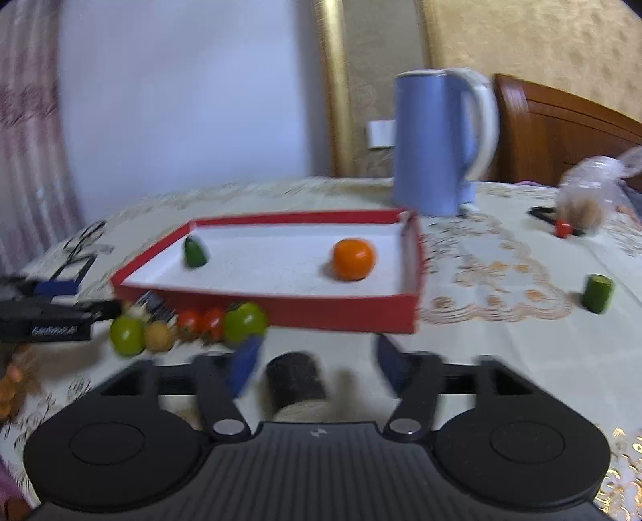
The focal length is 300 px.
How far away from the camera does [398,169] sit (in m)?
0.464

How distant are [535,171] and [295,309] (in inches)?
42.70

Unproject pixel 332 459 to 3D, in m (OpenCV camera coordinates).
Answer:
(0.003, 0.036, 0.047)

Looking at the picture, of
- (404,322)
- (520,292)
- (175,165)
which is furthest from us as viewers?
(175,165)

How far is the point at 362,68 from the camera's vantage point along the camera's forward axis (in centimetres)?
81.2

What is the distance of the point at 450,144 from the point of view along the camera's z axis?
38.7cm

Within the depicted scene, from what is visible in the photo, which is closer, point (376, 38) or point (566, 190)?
point (566, 190)

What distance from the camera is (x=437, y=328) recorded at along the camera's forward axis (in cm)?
21.5

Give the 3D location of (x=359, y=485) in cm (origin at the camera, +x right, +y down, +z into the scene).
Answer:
(0.7, 3.7, 4.1)

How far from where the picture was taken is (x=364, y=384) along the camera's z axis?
0.178 m

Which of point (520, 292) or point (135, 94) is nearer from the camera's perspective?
point (520, 292)

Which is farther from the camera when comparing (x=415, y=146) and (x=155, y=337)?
(x=415, y=146)

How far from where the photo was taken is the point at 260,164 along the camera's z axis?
1046 mm

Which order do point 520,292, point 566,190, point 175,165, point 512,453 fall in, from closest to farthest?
point 512,453 → point 520,292 → point 566,190 → point 175,165

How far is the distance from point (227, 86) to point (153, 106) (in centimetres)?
32.1

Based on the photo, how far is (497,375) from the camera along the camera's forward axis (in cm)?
7.4

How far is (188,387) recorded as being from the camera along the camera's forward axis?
0.079 metres

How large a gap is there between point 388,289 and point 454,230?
18.0cm

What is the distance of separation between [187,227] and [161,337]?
24.4cm

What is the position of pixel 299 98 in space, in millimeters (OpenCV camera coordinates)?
(-62, -595, 940)

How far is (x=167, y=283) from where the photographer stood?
325 mm

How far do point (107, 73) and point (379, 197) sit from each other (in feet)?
4.131

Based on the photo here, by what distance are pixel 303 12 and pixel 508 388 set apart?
1187 mm
